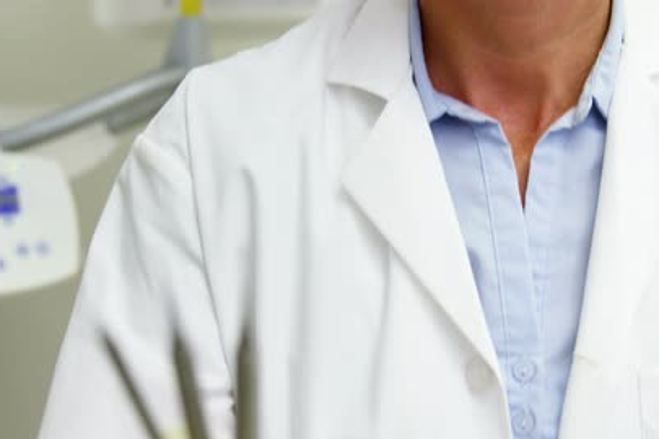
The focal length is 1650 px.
the metal arm at [124, 95] depth value:
1.428 m
the metal dental instrument at [246, 408] depth value:
0.778 m
the metal arm at [124, 95] width, estimated:
0.036 m
